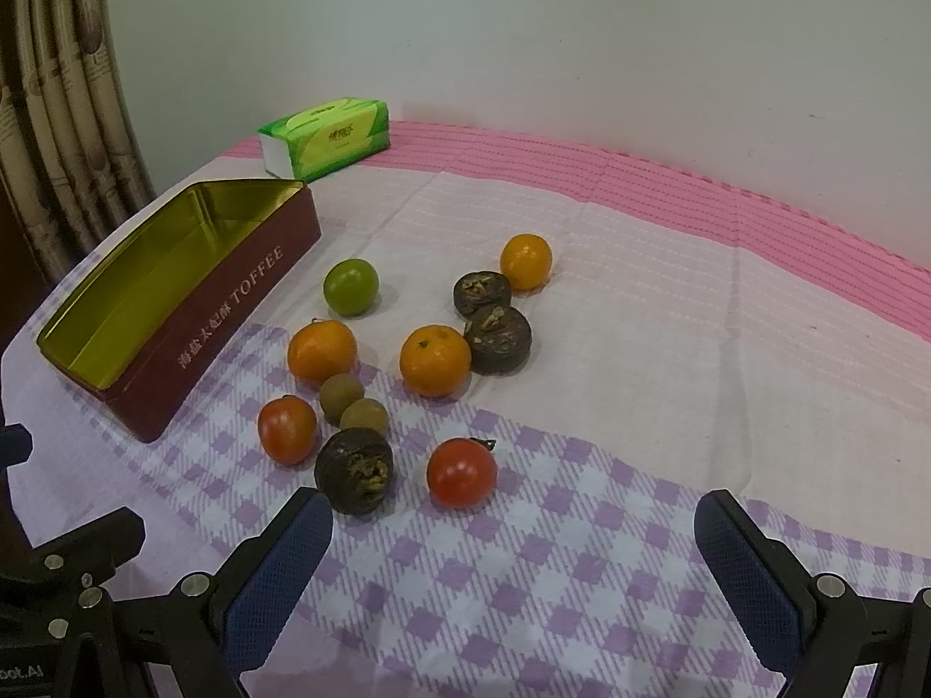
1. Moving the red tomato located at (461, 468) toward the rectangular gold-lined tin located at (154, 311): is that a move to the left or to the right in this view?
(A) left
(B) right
A
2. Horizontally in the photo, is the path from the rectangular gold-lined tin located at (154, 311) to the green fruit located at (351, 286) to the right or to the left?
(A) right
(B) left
A
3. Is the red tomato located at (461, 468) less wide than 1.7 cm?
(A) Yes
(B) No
B
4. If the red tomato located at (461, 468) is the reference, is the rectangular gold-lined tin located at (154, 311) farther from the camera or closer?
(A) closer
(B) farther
B
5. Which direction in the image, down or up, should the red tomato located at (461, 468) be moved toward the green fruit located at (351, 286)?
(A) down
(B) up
B
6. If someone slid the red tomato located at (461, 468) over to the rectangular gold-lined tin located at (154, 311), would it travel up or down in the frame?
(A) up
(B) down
A
